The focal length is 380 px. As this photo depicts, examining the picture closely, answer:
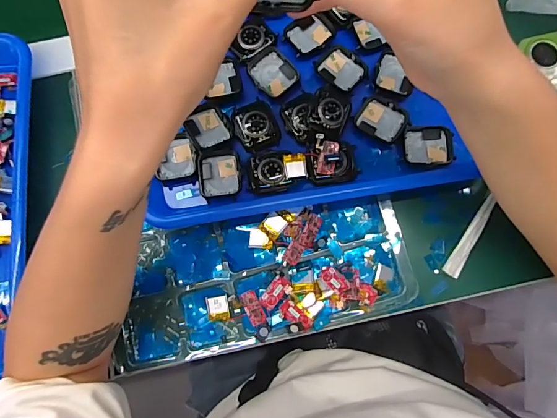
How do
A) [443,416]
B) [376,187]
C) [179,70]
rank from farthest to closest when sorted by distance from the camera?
[376,187] → [443,416] → [179,70]

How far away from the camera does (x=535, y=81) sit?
7.57 inches

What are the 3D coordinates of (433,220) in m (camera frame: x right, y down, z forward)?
(0.143, 0.011, 0.350)

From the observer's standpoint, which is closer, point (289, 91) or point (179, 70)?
point (179, 70)

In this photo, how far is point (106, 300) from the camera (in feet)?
0.779

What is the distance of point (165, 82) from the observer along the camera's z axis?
148 mm

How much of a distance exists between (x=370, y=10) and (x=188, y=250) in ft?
0.802

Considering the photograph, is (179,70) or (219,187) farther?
(219,187)

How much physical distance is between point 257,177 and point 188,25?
0.188 meters

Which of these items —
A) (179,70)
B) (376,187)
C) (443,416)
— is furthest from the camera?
(376,187)

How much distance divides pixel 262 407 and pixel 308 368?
98 millimetres

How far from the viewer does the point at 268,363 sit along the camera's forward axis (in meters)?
0.485

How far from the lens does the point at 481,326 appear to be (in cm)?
69.7

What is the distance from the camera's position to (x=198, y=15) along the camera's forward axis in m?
0.147

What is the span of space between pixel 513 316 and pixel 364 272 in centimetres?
50.0

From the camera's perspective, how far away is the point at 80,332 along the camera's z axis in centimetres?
23.9

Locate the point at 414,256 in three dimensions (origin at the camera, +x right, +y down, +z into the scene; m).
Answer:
(0.121, 0.042, 0.338)

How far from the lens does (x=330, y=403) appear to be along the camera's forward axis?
0.375 meters

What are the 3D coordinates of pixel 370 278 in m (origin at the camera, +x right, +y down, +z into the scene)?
(0.080, 0.061, 0.332)

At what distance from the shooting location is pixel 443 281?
13.18 inches

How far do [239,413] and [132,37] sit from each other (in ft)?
1.061

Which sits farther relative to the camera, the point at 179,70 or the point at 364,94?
the point at 364,94

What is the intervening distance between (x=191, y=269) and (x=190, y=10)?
23.5 centimetres
